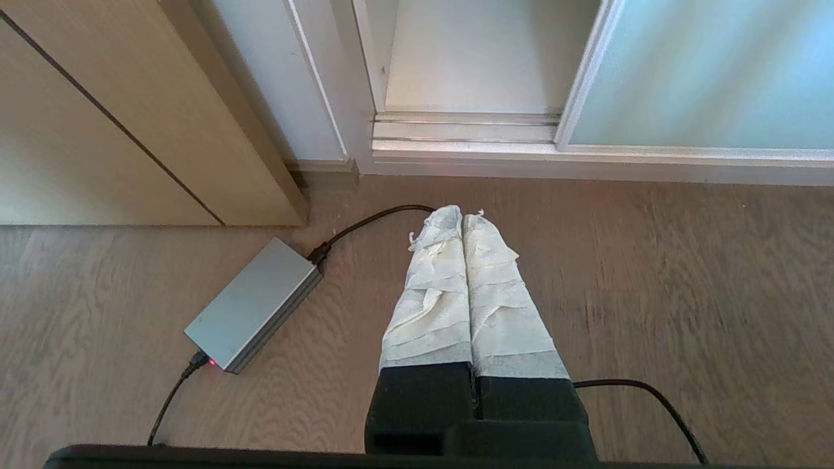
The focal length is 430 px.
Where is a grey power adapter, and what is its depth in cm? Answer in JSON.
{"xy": [253, 302], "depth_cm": 69.1}
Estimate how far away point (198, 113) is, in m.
0.501
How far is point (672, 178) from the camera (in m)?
0.810
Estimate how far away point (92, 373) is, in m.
0.712
